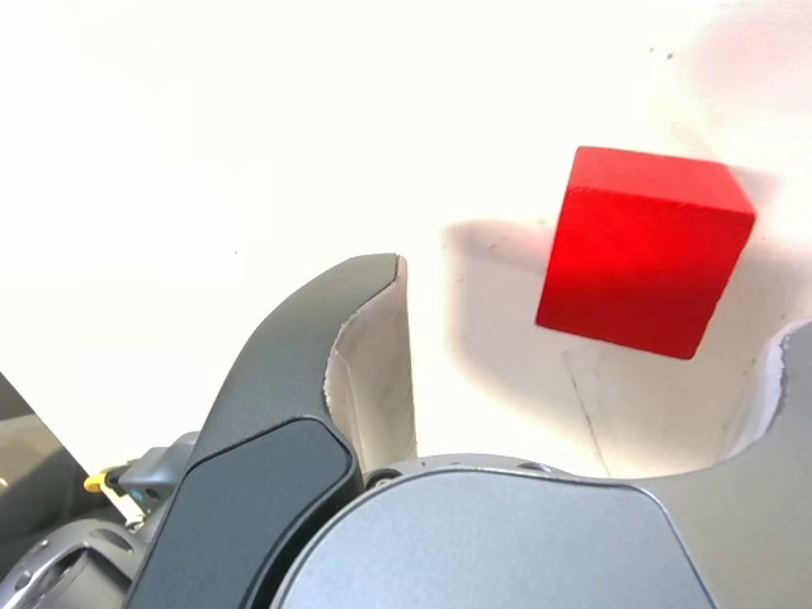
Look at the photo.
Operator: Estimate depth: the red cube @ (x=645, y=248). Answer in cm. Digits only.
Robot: 11.4
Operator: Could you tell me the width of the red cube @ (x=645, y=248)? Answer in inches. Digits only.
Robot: 1.6
